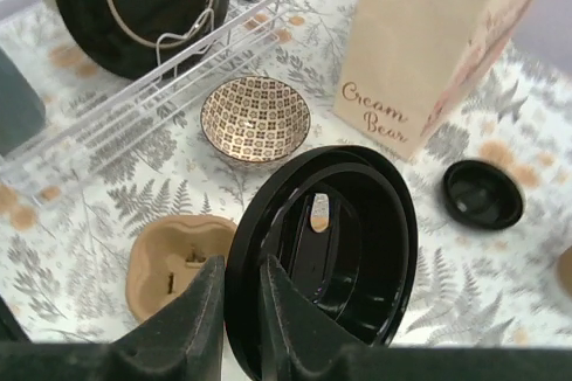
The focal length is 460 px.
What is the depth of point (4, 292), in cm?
46.3
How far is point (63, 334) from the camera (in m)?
0.445
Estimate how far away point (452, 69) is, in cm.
41.0
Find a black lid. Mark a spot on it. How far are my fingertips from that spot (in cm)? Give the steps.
Where the fingertips would meet: at (242, 267), depth: about 14.9 cm
Black lid: at (482, 196), depth: about 51.0 cm
Forward = object depth - fingertip depth = 51.0 - 14.9 = 36.1 cm
Right of the fingertips: about 26.4 cm
Down from the fingertips: about -3.2 cm
Total distance = sqrt(forward^2 + right^2 + down^2) = sqrt(36.1^2 + 26.4^2 + (-3.2)^2) = 44.8 cm
